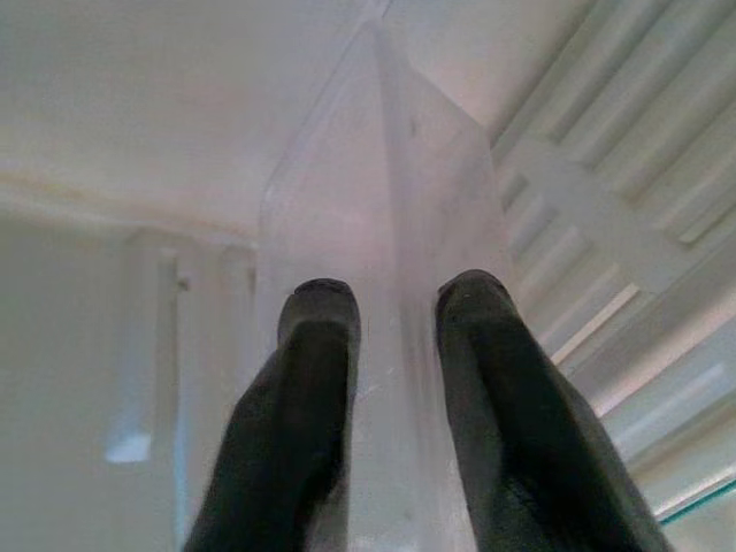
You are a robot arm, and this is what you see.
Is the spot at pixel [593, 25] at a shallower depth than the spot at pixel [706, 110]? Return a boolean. False
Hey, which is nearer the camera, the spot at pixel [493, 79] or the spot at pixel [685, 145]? The spot at pixel [685, 145]
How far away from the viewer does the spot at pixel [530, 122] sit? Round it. 0.31 metres
